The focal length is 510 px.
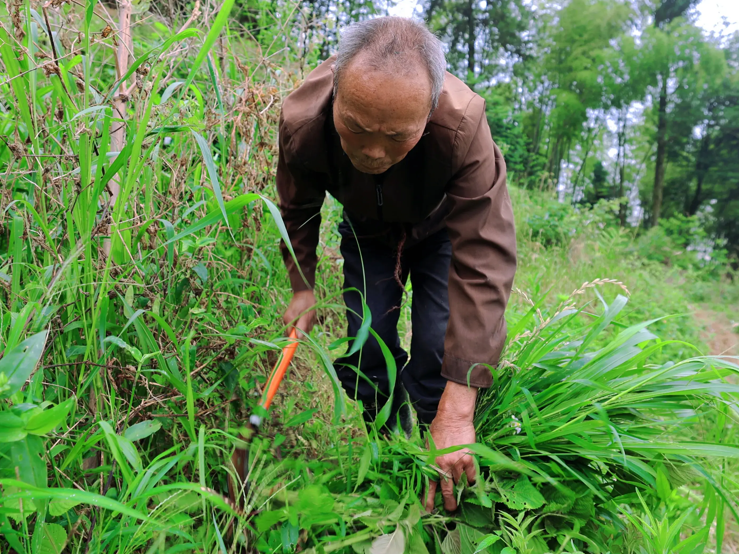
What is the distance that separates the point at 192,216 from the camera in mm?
1806

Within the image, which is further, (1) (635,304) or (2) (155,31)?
(1) (635,304)

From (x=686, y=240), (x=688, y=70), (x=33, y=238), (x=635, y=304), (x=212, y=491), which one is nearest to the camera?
(x=212, y=491)

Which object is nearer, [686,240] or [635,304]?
[635,304]

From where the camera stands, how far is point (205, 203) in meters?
1.69

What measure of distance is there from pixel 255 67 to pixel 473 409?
6.84ft

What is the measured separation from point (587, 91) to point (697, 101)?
13.3 ft

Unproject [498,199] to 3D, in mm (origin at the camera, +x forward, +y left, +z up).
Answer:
(1607, -412, 246)

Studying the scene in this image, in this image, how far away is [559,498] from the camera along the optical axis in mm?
1351

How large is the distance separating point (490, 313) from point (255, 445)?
76cm

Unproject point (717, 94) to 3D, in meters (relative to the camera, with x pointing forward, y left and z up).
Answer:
(16.71, -11.86, 6.20)

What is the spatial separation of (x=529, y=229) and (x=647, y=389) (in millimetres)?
4715

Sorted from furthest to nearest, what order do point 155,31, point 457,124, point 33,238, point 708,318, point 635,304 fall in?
point 708,318 → point 635,304 → point 155,31 → point 457,124 → point 33,238

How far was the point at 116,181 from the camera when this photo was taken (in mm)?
1389

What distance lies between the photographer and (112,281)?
1.33 metres

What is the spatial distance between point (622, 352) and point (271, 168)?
1.70 meters

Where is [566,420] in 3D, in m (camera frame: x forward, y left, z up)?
(1.41, -0.56, -0.41)

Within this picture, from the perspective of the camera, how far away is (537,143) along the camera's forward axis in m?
18.1

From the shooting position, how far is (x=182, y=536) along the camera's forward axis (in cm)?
117

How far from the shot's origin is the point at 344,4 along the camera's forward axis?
17.0ft

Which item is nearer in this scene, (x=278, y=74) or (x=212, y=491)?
(x=212, y=491)

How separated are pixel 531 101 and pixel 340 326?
1800 centimetres

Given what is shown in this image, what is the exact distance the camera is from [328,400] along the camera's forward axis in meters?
2.05
